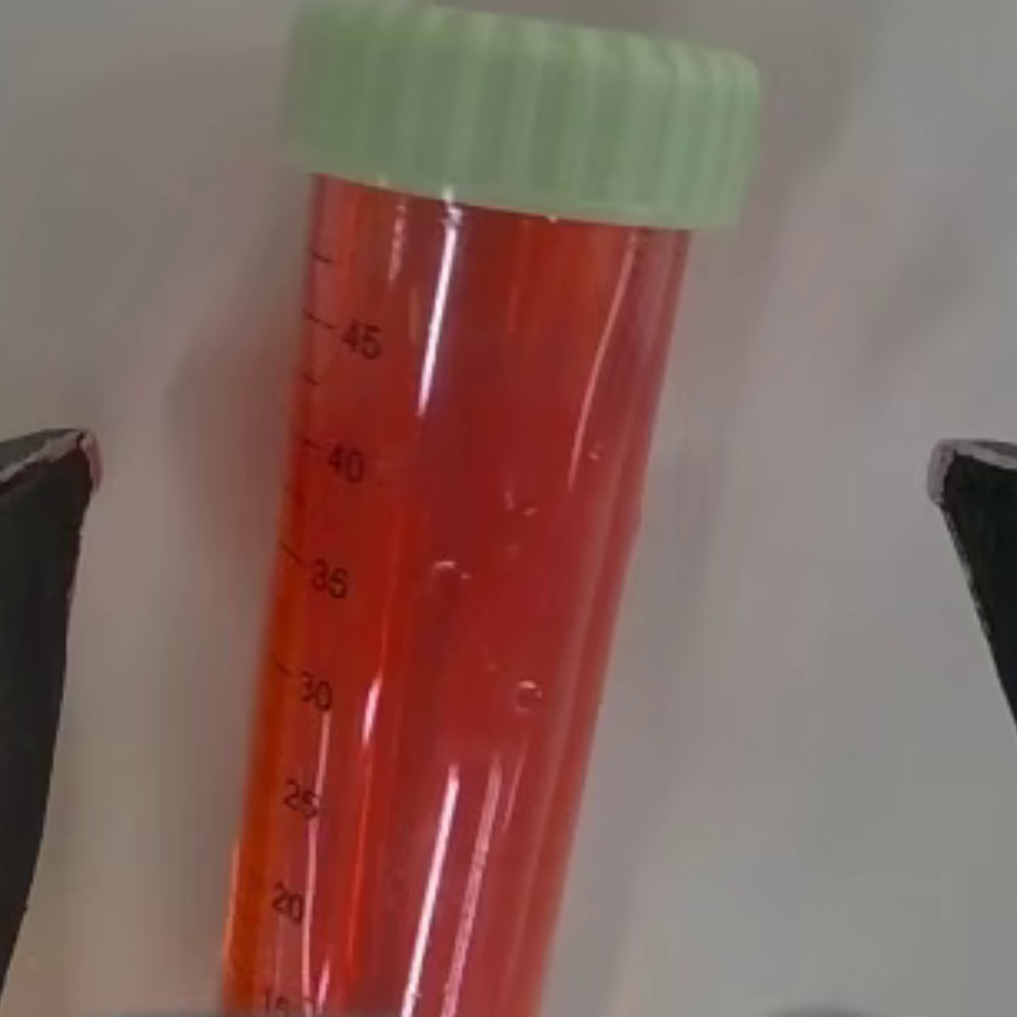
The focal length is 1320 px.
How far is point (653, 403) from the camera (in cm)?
11.1
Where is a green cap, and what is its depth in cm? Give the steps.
Position in the image: (579, 124)
Edge pixels: (291, 82), (751, 148)
Size in the image = sqrt((751 - 291)**2 + (148 - 82)**2) = 465 px
True size ~ 3.6 cm
Distance from the camera = focal length * true size / size in the image = 1320 * 3.6 / 465 = 10.2 cm
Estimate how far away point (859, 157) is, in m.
0.12
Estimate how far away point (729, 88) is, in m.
0.10
